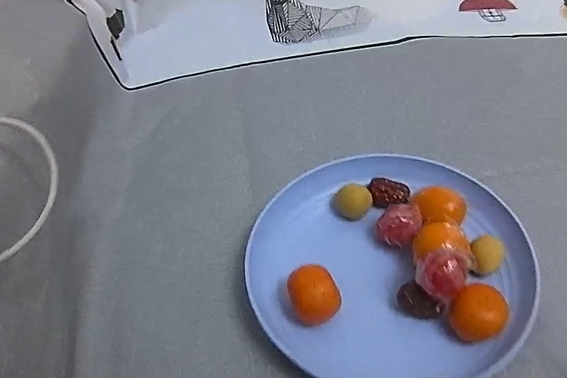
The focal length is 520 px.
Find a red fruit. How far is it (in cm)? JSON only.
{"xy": [399, 221], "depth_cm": 34.0}
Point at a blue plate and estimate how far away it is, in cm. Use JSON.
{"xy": [372, 351], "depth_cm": 31.3}
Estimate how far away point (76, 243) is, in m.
0.37
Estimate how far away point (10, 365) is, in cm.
25.8
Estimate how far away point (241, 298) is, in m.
0.35
